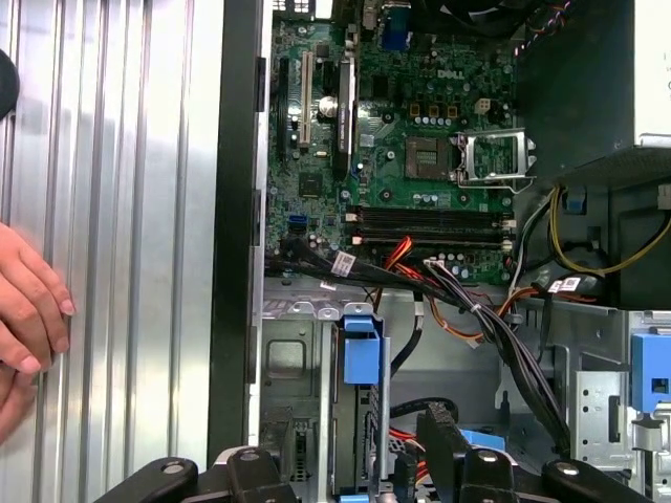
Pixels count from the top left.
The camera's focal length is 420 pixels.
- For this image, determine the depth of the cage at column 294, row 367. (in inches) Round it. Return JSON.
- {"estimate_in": 15}
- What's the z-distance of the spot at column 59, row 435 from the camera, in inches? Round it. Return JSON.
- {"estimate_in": 15}
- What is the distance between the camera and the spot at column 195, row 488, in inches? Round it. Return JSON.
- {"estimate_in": 4}
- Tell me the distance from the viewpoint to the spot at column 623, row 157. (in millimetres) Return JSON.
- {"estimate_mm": 291}
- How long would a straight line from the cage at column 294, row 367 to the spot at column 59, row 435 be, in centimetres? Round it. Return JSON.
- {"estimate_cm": 23}
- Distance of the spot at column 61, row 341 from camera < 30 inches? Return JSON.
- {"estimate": true}
